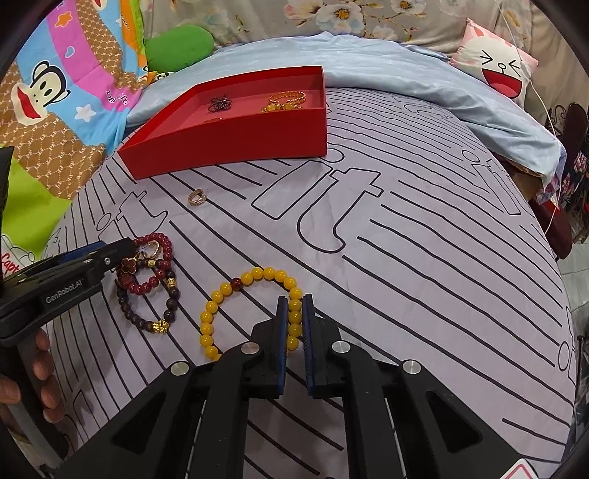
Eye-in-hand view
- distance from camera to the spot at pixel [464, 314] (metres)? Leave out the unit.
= 0.109
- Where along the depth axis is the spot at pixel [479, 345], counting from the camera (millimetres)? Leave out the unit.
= 96
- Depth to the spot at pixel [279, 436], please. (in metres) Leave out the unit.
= 0.087
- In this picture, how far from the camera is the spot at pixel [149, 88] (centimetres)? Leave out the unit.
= 48.6
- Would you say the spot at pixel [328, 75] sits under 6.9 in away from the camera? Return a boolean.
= false
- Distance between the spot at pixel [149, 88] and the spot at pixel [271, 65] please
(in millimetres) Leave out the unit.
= 446
